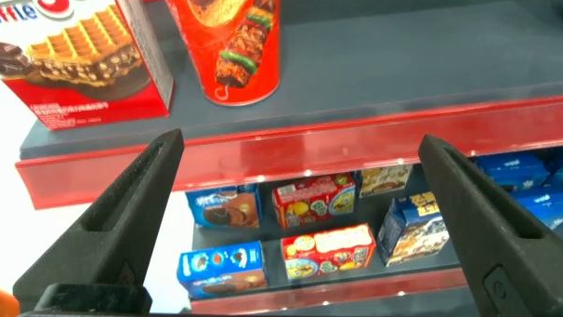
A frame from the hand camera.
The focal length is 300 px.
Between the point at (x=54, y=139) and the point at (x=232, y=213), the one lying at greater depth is the point at (x=232, y=213).
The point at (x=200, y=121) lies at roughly 8.8 inches from the camera.
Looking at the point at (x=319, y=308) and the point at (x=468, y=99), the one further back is the point at (x=319, y=308).
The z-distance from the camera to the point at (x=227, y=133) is 8.8 inches.
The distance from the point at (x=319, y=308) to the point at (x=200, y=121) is 18.1 inches.
